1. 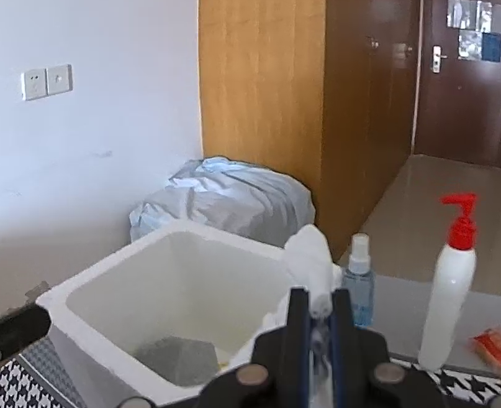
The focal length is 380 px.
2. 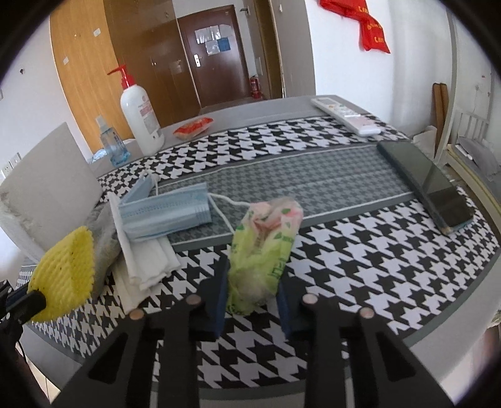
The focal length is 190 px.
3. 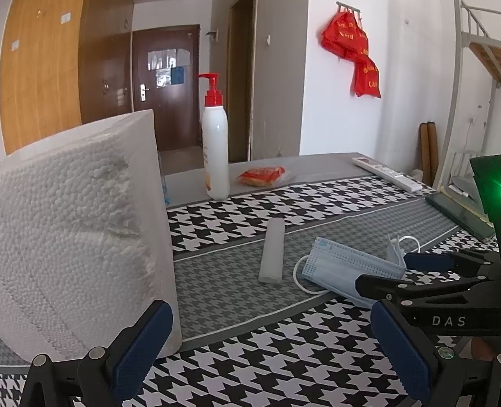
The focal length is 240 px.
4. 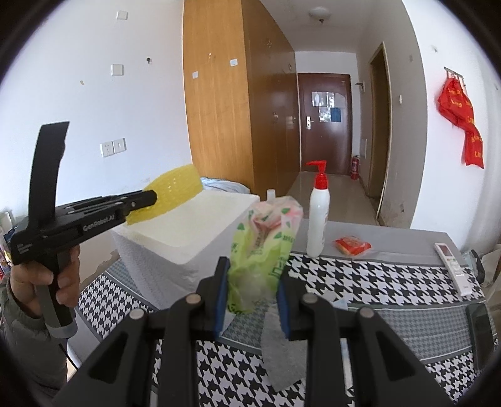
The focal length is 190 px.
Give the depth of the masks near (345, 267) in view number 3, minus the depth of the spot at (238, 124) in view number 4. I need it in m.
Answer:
-1.15 m
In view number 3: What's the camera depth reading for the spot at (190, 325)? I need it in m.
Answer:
0.18 m
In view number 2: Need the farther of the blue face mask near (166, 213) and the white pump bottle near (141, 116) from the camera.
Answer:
The white pump bottle
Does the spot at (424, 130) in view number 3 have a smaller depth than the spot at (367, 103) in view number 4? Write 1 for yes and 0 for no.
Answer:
1
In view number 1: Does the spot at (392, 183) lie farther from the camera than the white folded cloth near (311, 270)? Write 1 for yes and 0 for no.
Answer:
1
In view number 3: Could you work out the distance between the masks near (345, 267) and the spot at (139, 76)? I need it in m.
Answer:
3.86 m
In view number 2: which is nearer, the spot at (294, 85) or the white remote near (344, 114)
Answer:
The white remote near (344, 114)
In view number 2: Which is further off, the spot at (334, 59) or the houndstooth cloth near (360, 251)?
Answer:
The spot at (334, 59)
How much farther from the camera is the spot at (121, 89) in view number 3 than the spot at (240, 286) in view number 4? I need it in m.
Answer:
2.71 m
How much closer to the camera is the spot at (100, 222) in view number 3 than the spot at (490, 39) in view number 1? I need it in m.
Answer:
2.72 m
